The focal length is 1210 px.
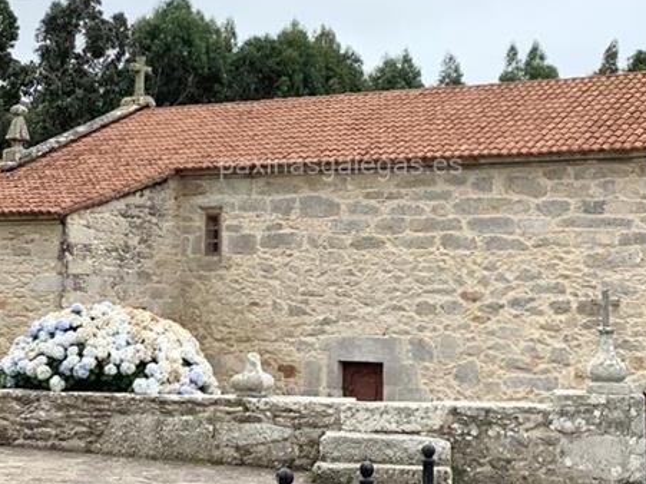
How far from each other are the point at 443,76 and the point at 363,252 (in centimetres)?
4009

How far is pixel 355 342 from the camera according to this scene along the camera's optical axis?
1872cm

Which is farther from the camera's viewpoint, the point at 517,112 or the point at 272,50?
the point at 272,50

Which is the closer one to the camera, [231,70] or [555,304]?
[555,304]

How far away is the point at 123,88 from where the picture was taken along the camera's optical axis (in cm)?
4400

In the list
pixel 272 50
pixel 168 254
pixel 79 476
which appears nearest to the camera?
pixel 79 476

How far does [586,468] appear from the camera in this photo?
12.5 meters

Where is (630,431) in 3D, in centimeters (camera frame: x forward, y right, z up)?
(1239, 313, -192)

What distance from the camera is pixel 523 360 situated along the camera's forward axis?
1738 cm

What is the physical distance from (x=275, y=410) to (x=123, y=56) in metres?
33.5

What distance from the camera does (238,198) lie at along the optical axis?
2000 centimetres

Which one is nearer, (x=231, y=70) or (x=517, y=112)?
(x=517, y=112)

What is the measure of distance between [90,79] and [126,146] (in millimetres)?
22741

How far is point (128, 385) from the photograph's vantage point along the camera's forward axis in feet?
49.8

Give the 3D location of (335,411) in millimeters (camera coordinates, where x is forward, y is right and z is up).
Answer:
(13217, 141, -1829)

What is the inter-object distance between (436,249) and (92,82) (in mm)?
28707

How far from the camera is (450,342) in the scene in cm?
1798

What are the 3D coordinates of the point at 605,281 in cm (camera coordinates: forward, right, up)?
(1690, 394, -55)

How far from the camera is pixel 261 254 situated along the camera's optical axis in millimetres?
19739

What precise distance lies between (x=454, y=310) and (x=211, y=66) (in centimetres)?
2785

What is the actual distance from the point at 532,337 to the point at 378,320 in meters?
2.46

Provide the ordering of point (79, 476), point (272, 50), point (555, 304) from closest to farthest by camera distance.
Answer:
point (79, 476) < point (555, 304) < point (272, 50)

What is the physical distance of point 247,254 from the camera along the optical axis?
19868mm
